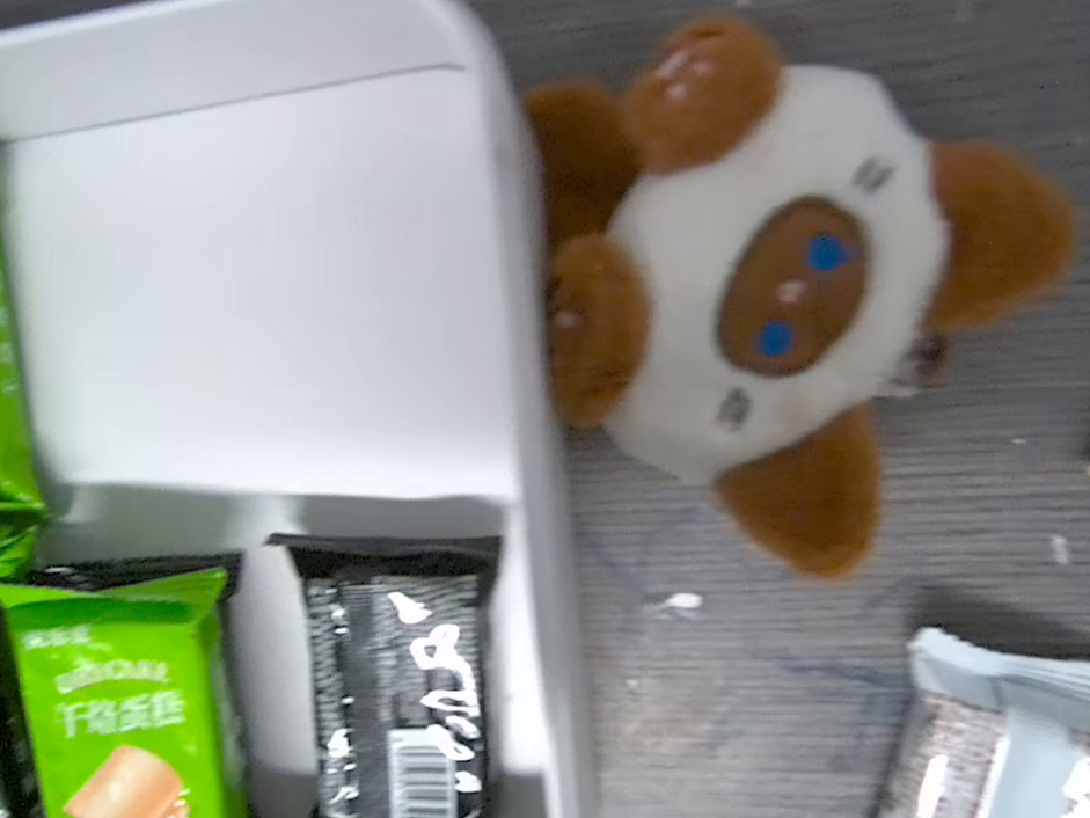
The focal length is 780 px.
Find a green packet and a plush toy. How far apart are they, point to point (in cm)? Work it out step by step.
Green packet: pixel (121, 655), depth: about 16.7 cm
Plush toy: pixel (769, 240), depth: about 13.3 cm
Difference in the image plane: about 14.8 cm
Depth difference = 16.7 - 13.3 = 3.4 cm
Distance = sqrt(difference in the image plane^2 + depth difference^2) = sqrt(14.8^2 + 3.4^2) = 15.2 cm
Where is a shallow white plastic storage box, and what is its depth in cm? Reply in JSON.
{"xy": [260, 153], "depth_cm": 17.7}
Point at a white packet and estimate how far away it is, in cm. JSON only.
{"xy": [1032, 747], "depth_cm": 16.0}
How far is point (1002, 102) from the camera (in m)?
0.157
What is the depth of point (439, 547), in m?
0.177
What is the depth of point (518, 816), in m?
0.187
